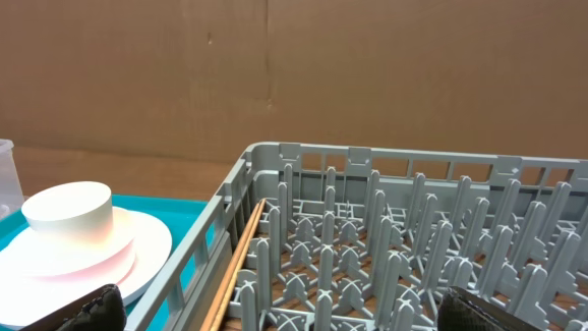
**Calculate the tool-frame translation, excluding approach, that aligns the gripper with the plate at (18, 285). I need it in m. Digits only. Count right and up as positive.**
(-0.260, -0.157)

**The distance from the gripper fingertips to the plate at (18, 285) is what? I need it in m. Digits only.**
0.352

